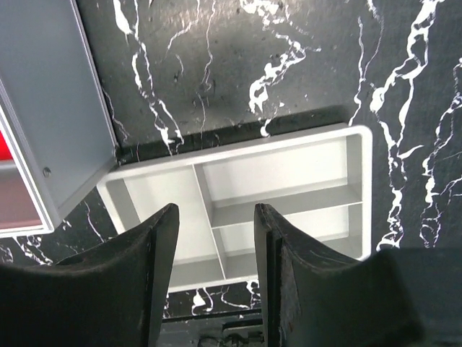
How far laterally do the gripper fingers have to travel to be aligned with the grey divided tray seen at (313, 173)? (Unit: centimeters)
right: 9.0
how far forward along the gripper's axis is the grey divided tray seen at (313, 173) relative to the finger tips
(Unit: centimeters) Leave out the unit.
9.5
